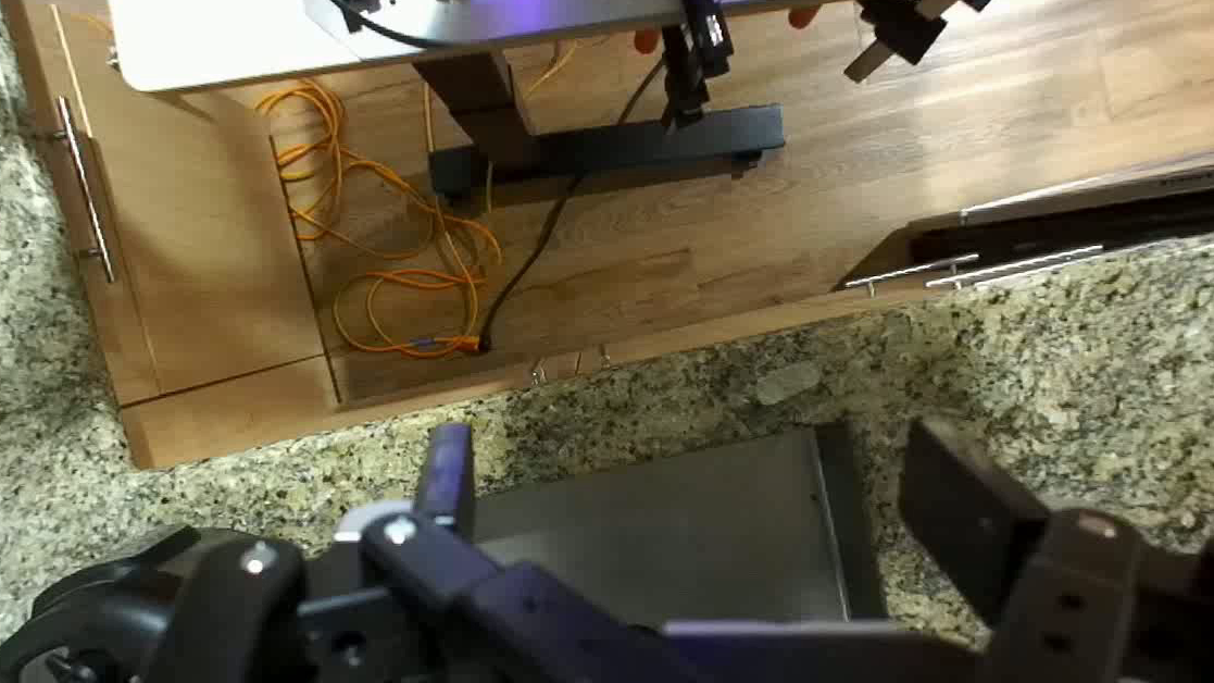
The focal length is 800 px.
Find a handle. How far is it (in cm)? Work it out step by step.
Location: (64, 135)
Edges: (56, 104), (108, 283)
Size in pixels = sqrt((108 - 56)^2 + (283 - 104)^2) = 186 px
Real size ≈ 19.5 cm
Distance = focal length * real size / size in pixels = 800 * 19.5 / 186 = 83.9 cm
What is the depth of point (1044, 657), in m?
0.083
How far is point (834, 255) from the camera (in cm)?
156.4
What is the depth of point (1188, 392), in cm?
74.3
